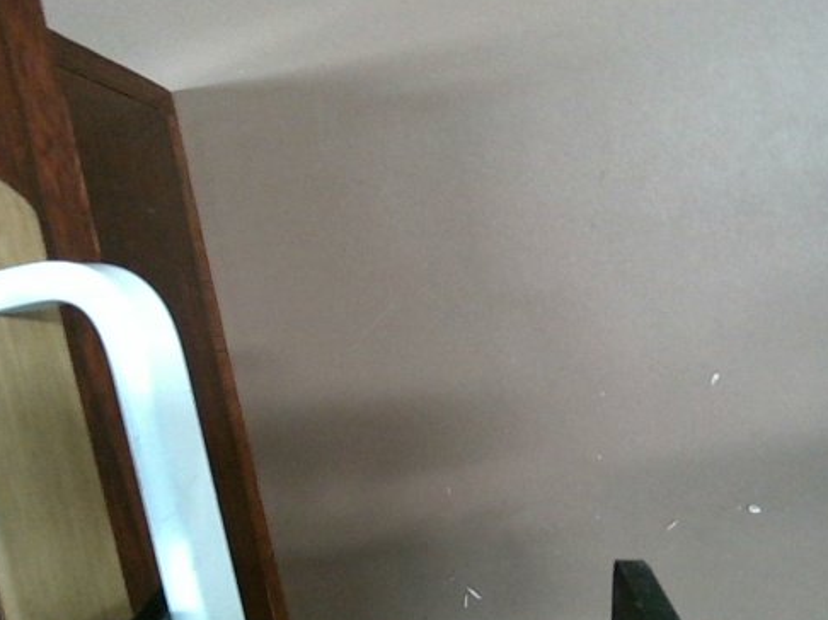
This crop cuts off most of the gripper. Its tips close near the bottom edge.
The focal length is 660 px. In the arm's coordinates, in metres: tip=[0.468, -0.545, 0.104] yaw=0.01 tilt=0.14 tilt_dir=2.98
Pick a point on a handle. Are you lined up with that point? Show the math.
Handle: at (150, 424)
Where the gripper would land: (474, 476)
Offset right in the image ≈ -0.036 m
Offset up in the image ≈ 0.052 m
Image right, in the arm's axes = (cos(yaw), sin(yaw)) = (cos(0.01), sin(0.01)) = (1.000, 0.010)
Image up, in the arm's axes = (-sin(yaw), cos(yaw)) = (-0.010, 1.000)
Move = offset right × image right + offset up × image up = -0.036 × (1.000, 0.010) + 0.052 × (-0.010, 1.000) = (-0.037, 0.052) m
New position = tip + move = (0.468, -0.545) + (-0.037, 0.052) = (0.431, -0.493) m
Length of the move = √((-0.037)² + 0.052²) = 0.064 m
Lined up (within 0.02 m)? 0.064 ≥ 0.02, so no
